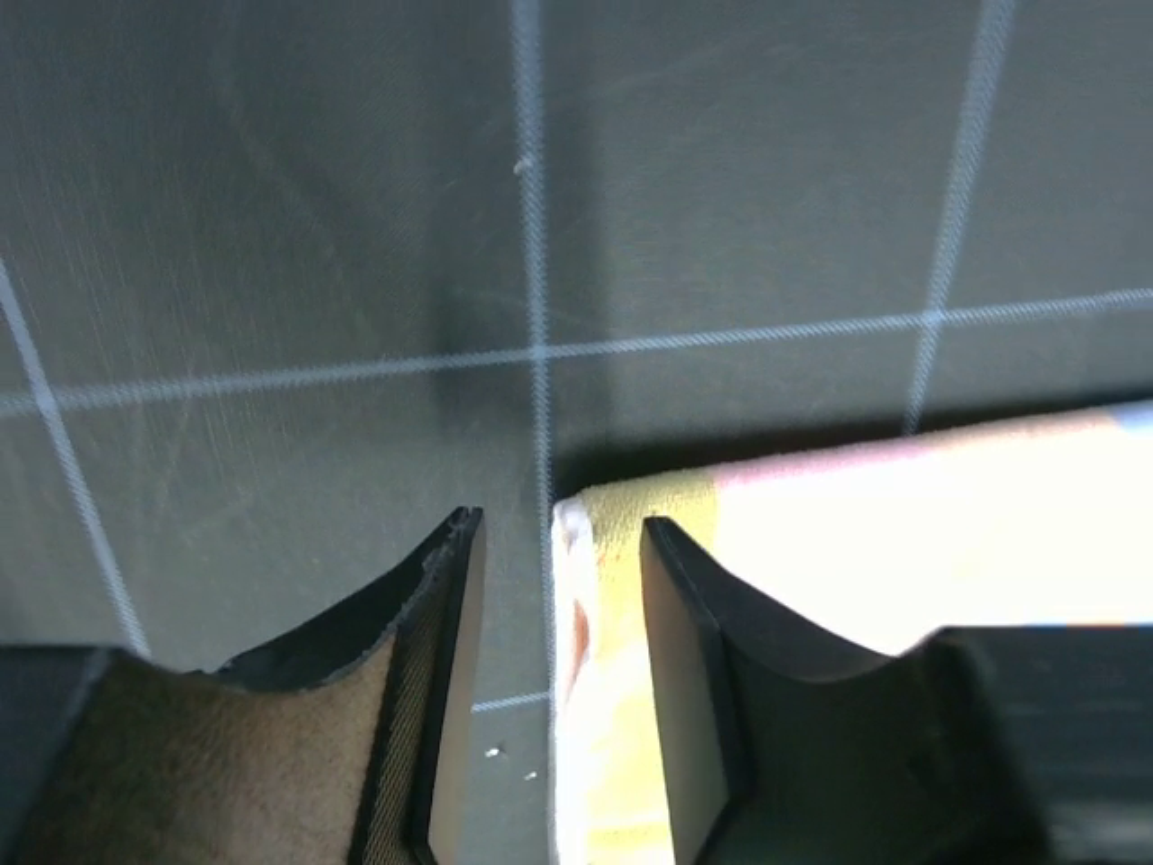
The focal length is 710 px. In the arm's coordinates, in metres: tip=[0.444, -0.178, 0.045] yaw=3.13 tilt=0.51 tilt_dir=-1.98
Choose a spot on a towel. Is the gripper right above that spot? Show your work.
Towel: pixel (1011, 521)
Spot straight below the gripper: (536, 460)
Offset right in the image ~ 0.141 m
Offset up in the image ~ -0.030 m
Image right, in the arm's axes = (cos(yaw), sin(yaw)) = (cos(3.13), sin(3.13)) = (-1.000, 0.012)
Image up, in the arm's axes = (-sin(yaw), cos(yaw)) = (-0.012, -1.000)
Move = offset right * image right + offset up * image up = 0.141 * (-1.000, 0.012) + (-0.030) * (-0.012, -1.000) = (-0.141, 0.032) m
New position = tip + move = (0.444, -0.178) + (-0.141, 0.032) = (0.303, -0.146) m
Distance to move = sqrt((-0.141)**2 + 0.032**2) = 0.145 m
Lined up (within 0.02 m)? 0.145 >= 0.02, so no
